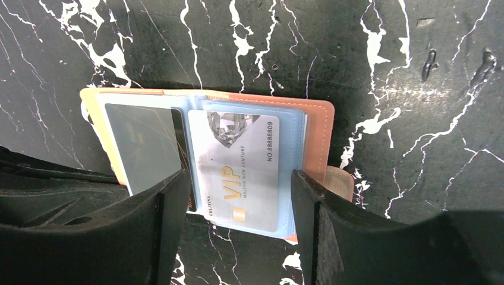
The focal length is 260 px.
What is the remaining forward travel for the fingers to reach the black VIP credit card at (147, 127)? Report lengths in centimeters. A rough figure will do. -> Moving straight along its axis, the tool tip reaches the level of the black VIP credit card at (147, 127) after 3 cm.
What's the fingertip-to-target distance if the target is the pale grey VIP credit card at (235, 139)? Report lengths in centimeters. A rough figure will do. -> Right now, the pale grey VIP credit card at (235, 139) is 2 cm from the gripper tips.
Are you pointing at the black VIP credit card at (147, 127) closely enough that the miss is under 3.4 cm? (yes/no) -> No.
